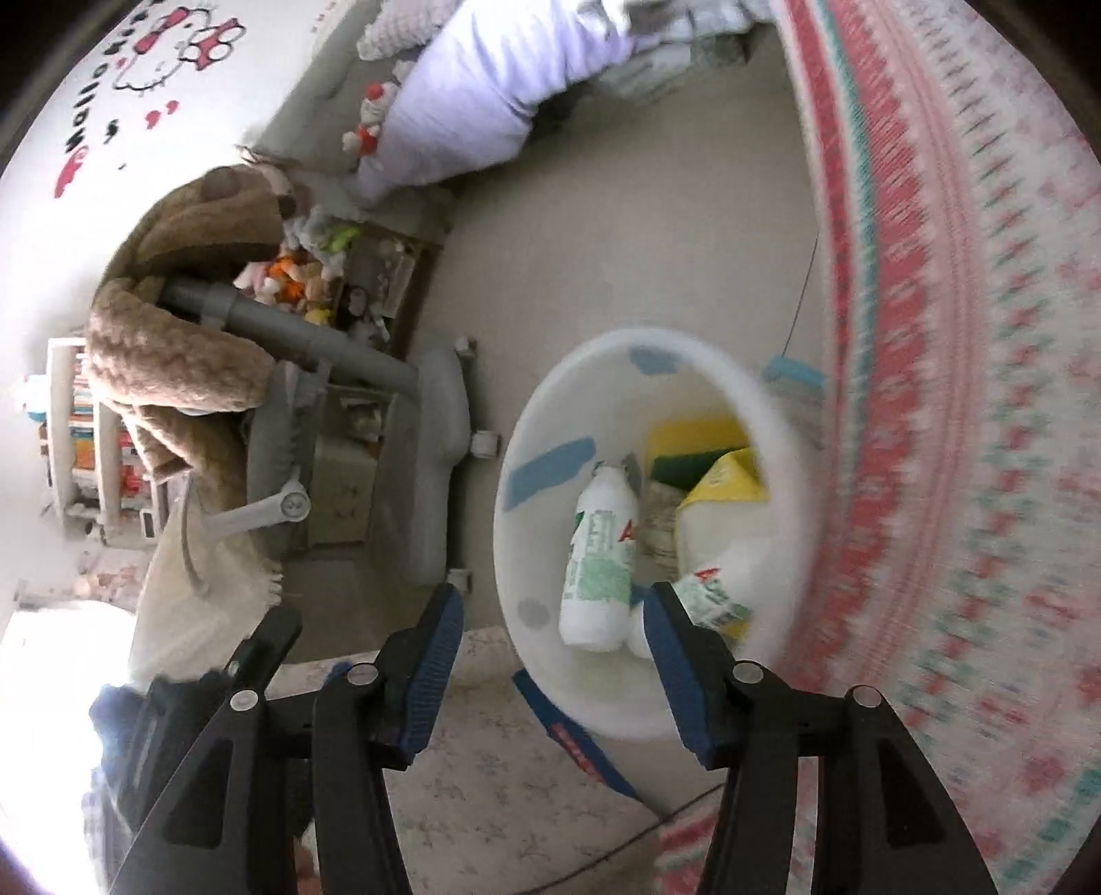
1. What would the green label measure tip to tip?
roughly 54 millimetres
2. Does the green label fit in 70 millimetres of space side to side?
yes
